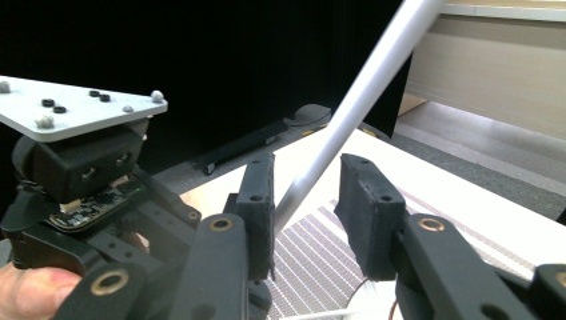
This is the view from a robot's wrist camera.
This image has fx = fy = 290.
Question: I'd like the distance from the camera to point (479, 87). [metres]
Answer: 1.35 meters.

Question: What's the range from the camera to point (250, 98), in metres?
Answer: 1.51 meters.

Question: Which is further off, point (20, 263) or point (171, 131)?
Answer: Point (171, 131).

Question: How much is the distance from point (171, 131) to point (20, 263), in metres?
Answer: 1.29 meters.

